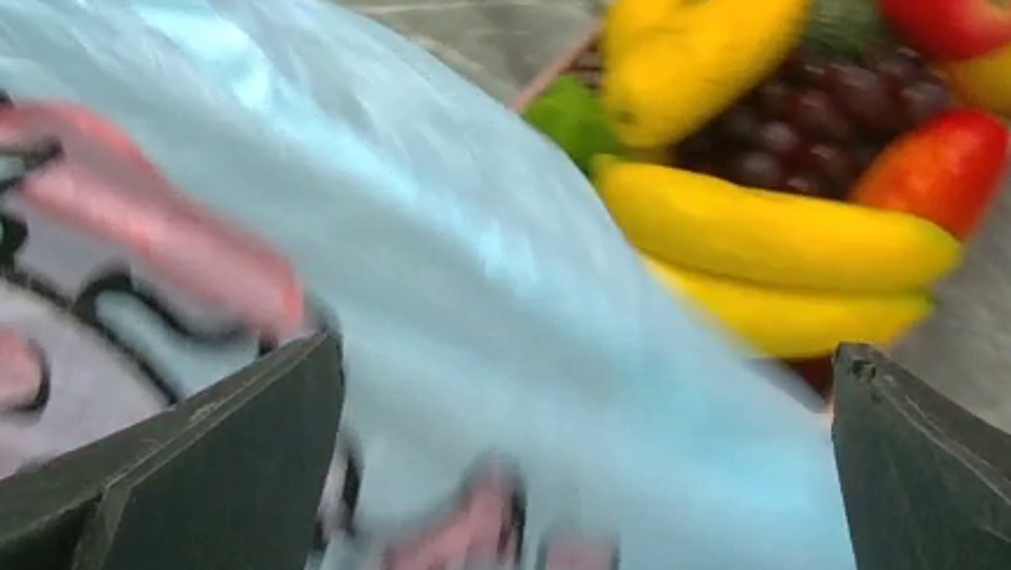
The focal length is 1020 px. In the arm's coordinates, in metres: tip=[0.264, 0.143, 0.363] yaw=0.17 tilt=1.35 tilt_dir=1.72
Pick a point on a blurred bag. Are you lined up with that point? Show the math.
Blurred bag: at (75, 199)
Going straight down, the gripper lands at: (557, 486)
Gap right in the picture ≈ -0.090 m
Gap up in the picture ≈ 0.037 m
Picture right, in the arm's axes = (cos(yaw), sin(yaw)) = (cos(0.17), sin(0.17)) = (0.986, 0.169)
Picture up, in the arm's axes = (-sin(yaw), cos(yaw)) = (-0.169, 0.986)
Move = gap right × picture right + gap up × picture up = -0.090 × (0.986, 0.169) + 0.037 × (-0.169, 0.986) = (-0.095, 0.021) m
Goal = tip + move = (0.264, 0.143) + (-0.095, 0.021) = (0.169, 0.164) m
Distance to move = √((-0.095)² + 0.021²) = 0.097 m
Lined up (within 0.02 m)? 0.097 ≥ 0.02, so no
